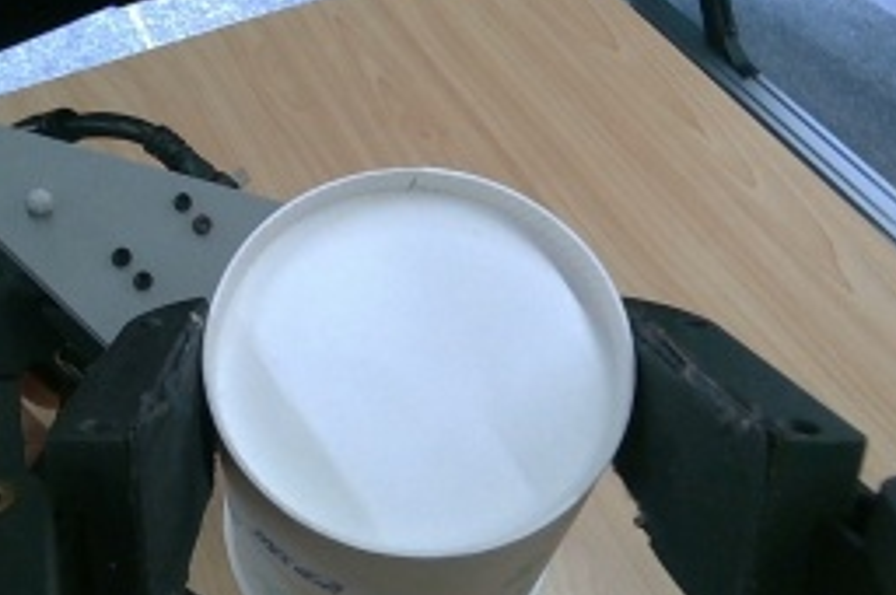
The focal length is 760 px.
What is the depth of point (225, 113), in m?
0.51
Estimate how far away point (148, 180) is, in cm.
17.5
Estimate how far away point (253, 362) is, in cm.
9.0
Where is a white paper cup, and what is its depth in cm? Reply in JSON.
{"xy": [421, 355], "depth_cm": 9.0}
